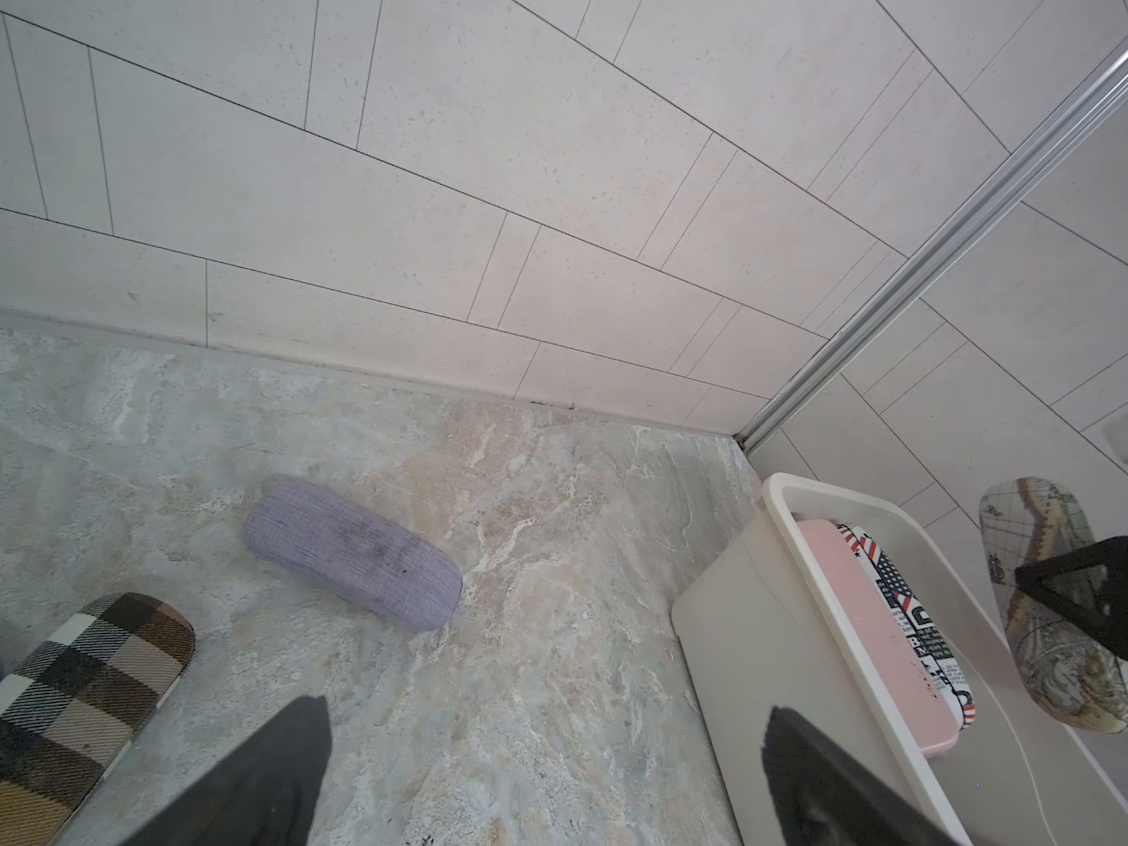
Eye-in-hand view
object length the lilac case seen at (352, 564):
162 mm
dist the lilac case seen at (352, 564) to the plaid case seen at (48, 725):
154 mm
closer to viewer the lilac case seen at (352, 564) vs the plaid case seen at (48, 725):
the plaid case
